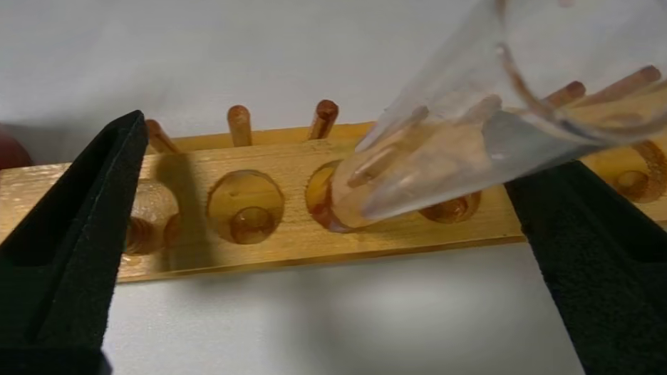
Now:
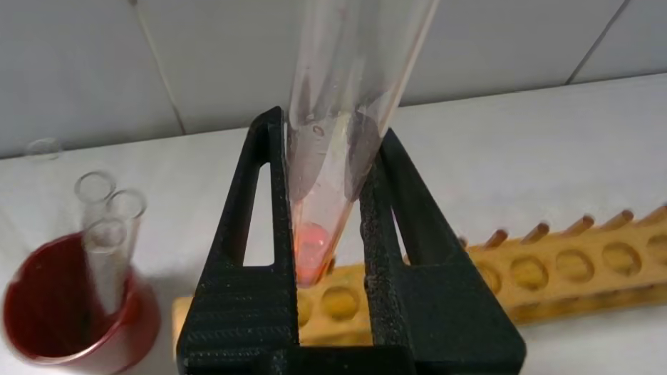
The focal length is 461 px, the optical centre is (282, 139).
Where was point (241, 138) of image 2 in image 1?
out of view
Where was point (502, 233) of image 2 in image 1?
[654, 77]
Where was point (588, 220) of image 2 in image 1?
out of view
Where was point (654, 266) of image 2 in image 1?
out of view
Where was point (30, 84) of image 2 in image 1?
out of view
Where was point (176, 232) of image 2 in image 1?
[72, 55]
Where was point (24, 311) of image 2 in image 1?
out of view
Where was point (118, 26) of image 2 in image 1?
out of view
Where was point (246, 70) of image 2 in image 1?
out of view
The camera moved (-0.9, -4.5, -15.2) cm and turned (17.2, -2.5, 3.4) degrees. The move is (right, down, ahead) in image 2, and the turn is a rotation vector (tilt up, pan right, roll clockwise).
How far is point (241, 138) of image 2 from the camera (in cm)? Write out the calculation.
Same point in image 1: out of view, so can't triangulate
Depth by eye ≈ 45.6 cm
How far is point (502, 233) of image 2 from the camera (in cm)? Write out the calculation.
Same point in image 1: (654, 77)
Lens distortion: small
With the camera's turn undone = (654, 77) rotated by (-17.2, 2.5, -3.4) degrees = (687, 193)
Parallax in x = 687 − 502 = 185 px
Pixels from centre = 687 − 282 = 405 px
Depth = (focal length × move right − pixels from centre × move ahead) ÷ parallax = (461 × (-0.9) − 405 × (-15.2)) ÷ 185 = (-414.9 − (-6156)) ÷ 185 = 5741.1 ÷ 185 = 31.0 cm
